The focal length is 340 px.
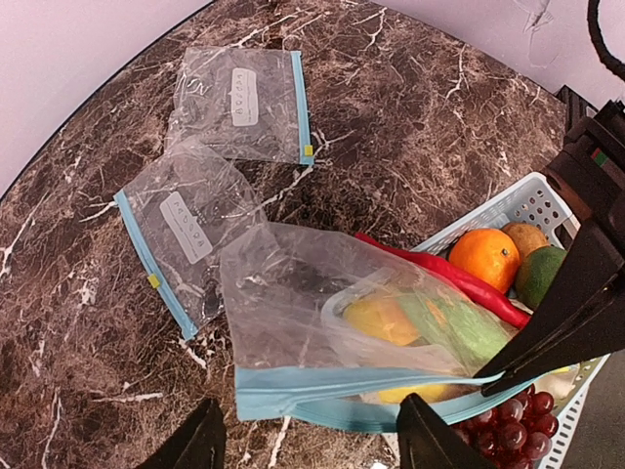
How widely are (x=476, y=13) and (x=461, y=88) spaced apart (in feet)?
0.77

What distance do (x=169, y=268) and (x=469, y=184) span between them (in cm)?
37.2

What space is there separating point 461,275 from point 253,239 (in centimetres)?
20.2

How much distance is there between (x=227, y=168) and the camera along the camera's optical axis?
0.35 m

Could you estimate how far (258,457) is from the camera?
0.27m

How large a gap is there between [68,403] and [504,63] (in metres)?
0.92

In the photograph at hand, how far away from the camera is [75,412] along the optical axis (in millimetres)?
266

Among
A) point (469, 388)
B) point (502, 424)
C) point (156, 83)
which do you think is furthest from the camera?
point (156, 83)

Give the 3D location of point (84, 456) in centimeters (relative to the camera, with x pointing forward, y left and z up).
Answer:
(24.8, 23.4, -23.4)

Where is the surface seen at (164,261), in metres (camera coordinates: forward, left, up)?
(0.333, 0.148, -0.027)

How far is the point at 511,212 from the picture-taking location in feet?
1.13

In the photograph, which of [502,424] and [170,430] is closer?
[502,424]

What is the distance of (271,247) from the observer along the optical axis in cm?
33.5

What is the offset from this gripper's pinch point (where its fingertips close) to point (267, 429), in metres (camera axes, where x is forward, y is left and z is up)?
(0.186, 0.037, -0.128)

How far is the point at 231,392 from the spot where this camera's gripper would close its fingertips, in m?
0.23

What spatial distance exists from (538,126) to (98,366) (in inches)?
27.93

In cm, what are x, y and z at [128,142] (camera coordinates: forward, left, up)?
(39.7, 23.6, 12.6)

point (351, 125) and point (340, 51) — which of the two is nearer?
point (351, 125)

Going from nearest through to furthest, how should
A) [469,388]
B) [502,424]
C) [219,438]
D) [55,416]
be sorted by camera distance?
[219,438] → [469,388] → [502,424] → [55,416]

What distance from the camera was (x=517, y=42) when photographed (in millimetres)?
508

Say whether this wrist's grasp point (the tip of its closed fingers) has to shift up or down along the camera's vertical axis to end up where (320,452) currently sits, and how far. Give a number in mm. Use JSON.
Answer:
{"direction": "down", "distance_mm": 150}

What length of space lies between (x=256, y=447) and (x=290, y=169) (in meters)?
0.30

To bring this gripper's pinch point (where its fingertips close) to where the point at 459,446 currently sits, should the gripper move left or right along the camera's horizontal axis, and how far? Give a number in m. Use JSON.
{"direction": "right", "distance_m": 0.033}

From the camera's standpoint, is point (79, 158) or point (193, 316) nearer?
point (193, 316)

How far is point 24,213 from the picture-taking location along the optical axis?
35.0 centimetres

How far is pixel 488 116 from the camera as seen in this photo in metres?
0.44

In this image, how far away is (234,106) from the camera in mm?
411
